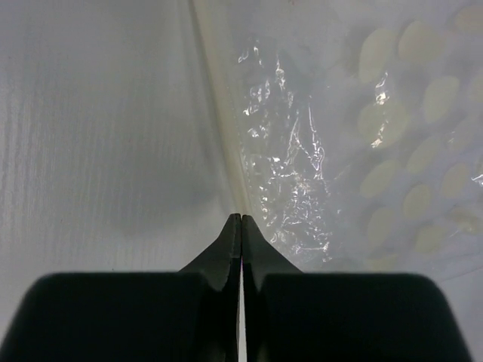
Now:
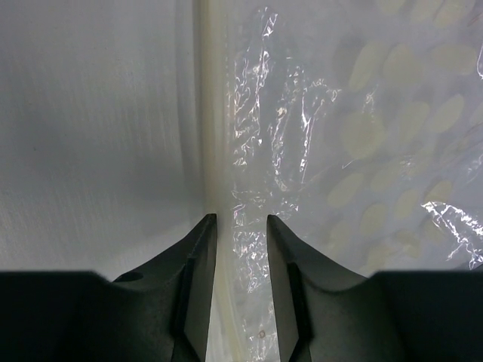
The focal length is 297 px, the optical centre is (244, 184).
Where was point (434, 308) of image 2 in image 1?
on the gripper
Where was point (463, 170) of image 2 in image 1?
out of view
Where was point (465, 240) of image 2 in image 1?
out of view
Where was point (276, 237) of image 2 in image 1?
on the gripper
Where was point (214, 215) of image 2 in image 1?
on the gripper
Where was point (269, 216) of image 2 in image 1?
on the gripper
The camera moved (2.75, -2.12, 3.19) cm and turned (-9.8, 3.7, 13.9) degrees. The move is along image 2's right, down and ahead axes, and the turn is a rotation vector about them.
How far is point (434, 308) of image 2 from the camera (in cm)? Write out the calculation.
Match in image 1: it moves with the camera, so can't triangulate
Depth ≈ 3.2 cm
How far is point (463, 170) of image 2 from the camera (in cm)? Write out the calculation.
Match in image 1: out of view, so can't triangulate
Depth ≈ 21.6 cm
